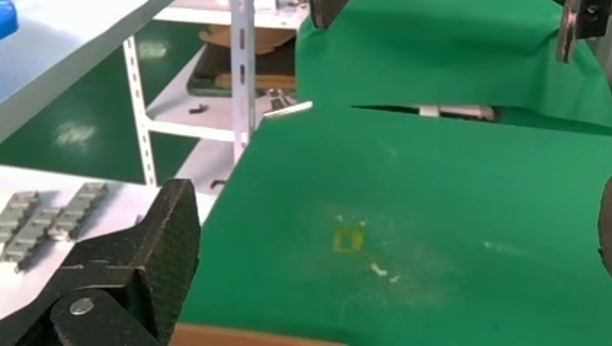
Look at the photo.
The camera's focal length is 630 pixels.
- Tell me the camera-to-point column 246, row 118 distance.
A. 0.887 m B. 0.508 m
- A
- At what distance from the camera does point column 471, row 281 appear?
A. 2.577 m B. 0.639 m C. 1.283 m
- B
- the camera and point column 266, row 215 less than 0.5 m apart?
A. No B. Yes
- A
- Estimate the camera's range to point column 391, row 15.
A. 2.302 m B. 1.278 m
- B
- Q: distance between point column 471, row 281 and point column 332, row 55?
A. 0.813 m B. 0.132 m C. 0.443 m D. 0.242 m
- A
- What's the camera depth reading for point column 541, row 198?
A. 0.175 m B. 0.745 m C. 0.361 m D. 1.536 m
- B
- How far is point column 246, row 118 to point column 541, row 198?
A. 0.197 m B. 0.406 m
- B
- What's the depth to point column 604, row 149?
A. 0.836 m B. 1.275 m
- A
